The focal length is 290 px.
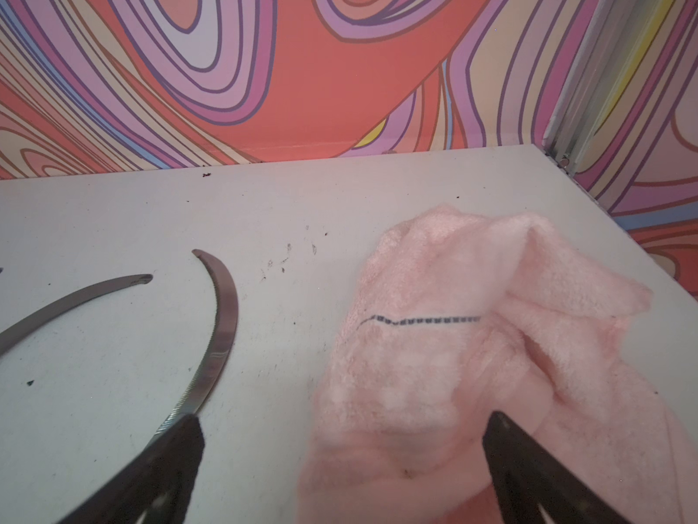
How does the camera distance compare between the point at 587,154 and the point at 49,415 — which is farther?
the point at 587,154

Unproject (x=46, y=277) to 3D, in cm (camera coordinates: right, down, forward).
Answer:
(-27.8, 1.3, 26.4)

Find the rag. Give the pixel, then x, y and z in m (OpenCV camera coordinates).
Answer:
(462, 345), at (0.048, 0.033, 0.126)

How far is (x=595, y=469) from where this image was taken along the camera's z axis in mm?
149

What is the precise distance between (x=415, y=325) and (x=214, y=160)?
402 mm

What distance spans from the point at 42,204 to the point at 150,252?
7.89 inches

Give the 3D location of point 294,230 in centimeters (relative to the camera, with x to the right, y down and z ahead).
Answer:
(-5.5, -2.9, 29.3)

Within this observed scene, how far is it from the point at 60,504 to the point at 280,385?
12.1 centimetres

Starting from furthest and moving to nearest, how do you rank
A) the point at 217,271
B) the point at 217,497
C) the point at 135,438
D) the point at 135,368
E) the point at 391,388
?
the point at 217,271 → the point at 135,368 → the point at 135,438 → the point at 217,497 → the point at 391,388

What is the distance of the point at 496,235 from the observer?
0.139 meters

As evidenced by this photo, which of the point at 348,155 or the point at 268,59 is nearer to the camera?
the point at 268,59

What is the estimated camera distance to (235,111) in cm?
38.1

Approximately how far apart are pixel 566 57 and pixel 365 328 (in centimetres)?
42.1

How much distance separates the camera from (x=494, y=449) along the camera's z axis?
0.289ft

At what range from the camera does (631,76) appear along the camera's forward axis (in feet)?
1.066

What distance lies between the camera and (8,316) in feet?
0.768

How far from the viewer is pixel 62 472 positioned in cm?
15.9

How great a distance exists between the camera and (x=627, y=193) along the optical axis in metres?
0.337
